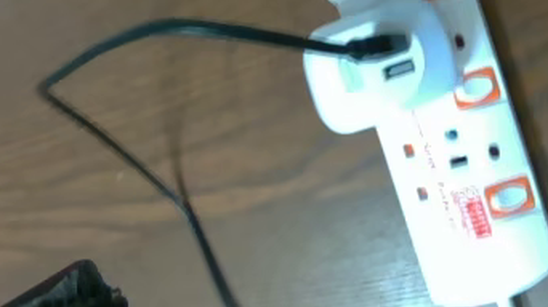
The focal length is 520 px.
the white adapter at (427, 93) lateral side vs the fingertips - right
fingertip advance needed to reach the white adapter at (427, 93) - 130 mm
